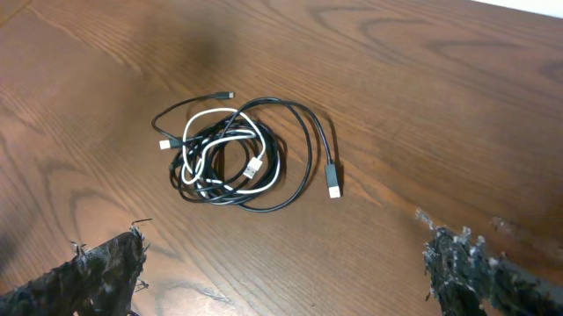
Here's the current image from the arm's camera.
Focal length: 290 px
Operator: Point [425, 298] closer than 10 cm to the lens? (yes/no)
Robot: no
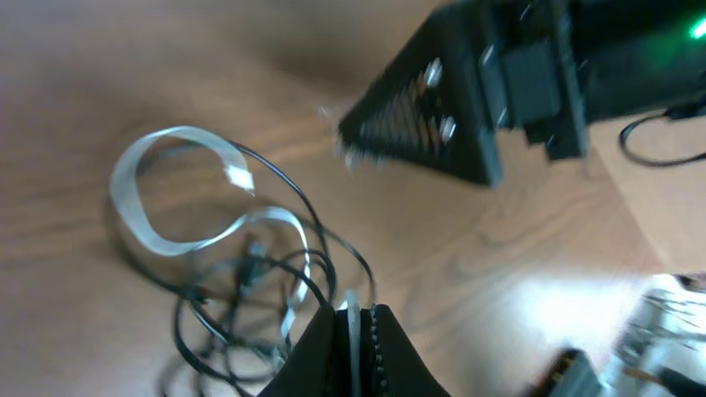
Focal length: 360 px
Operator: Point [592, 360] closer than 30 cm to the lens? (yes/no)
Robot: no
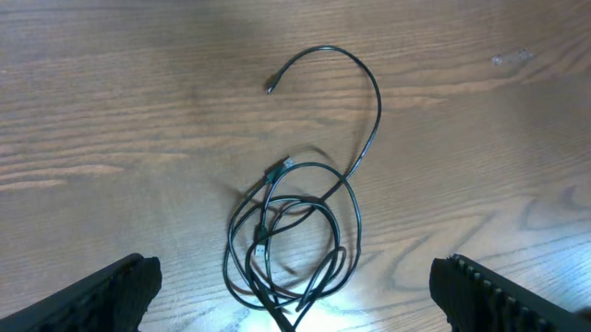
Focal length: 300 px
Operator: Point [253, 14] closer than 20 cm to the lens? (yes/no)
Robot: no
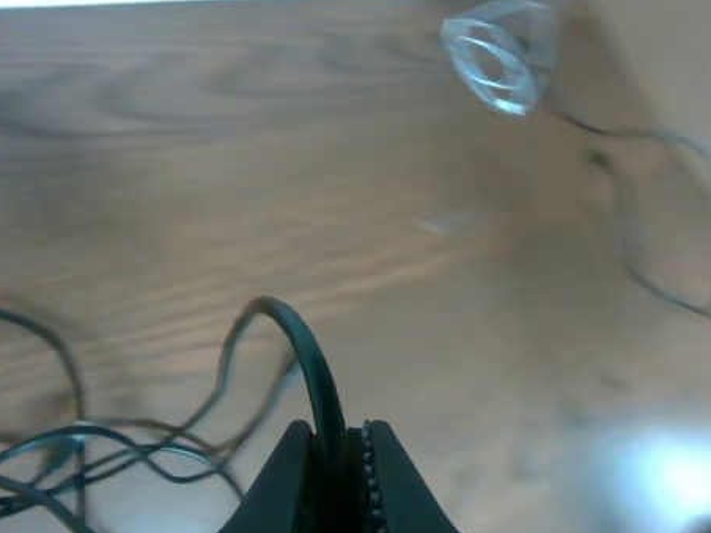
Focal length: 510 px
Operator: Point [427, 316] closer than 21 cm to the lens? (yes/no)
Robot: no
